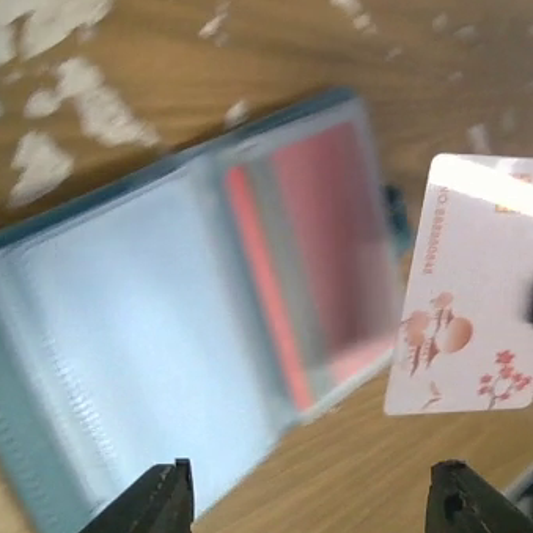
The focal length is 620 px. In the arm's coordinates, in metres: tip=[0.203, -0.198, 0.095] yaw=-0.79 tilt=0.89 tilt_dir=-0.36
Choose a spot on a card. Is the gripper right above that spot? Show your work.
Card: pixel (503, 222)
Going straight down, the gripper lands at: (63, 400)
Offset right in the image ≈ 0.102 m
Offset up in the image ≈ 0.041 m
Image right, in the arm's axes = (cos(yaw), sin(yaw)) = (cos(-0.79), sin(-0.79)) = (0.704, -0.710)
Image up, in the arm's axes = (-sin(yaw), cos(yaw)) = (0.710, 0.704)
Move = offset right × image right + offset up × image up = 0.102 × (0.704, -0.710) + 0.041 × (0.710, 0.704) = (0.101, -0.044) m
New position = tip + move = (0.203, -0.198) + (0.101, -0.044) = (0.304, -0.242) m
Distance to move = √(0.101² + (-0.044)²) = 0.110 m
Lined up (within 0.02 m)? 0.110 ≥ 0.02, so no
